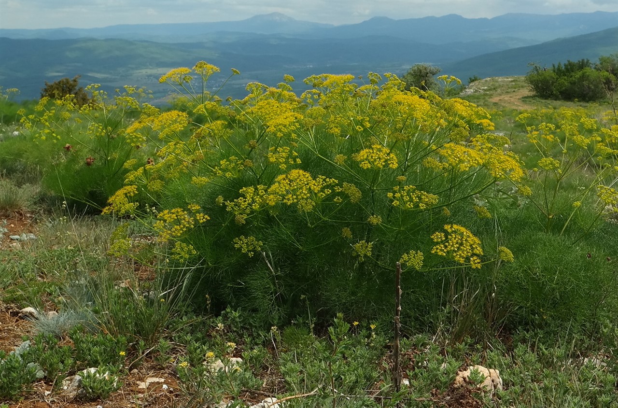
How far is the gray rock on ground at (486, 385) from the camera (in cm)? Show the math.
Edges: (456, 374), (502, 386)
Real size ≈ 31.4 cm
Apparent size = √((502 − 456)² + (386 − 374)²) = 48 px
Focal length ≈ 470 px
Distance from the camera = focal length × real size / apparent size = 470 × 31.4 / 48 = 307.5 cm
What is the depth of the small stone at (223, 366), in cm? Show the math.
Edges: (206, 367), (243, 361)
Real size ≈ 24.8 cm
Apparent size = √((243 − 206)² + (367 − 361)²) = 37 px
Distance from the camera = focal length × real size / apparent size = 470 × 24.8 / 37 = 315.0 cm
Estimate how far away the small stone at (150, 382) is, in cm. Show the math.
Edges: (137, 388), (164, 378)
Real size ≈ 18.8 cm
Apparent size = √((164 − 137)² + (388 − 378)²) = 29 px
Distance from the camera = focal length × real size / apparent size = 470 × 18.8 / 29 = 304.7 cm
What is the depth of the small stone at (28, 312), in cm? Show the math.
Edges: (19, 311), (37, 313)
Real size ≈ 15.9 cm
Apparent size = √((37 − 19)² + (313 − 311)²) = 18 px
Distance from the camera = focal length × real size / apparent size = 470 × 15.9 / 18 = 415.2 cm
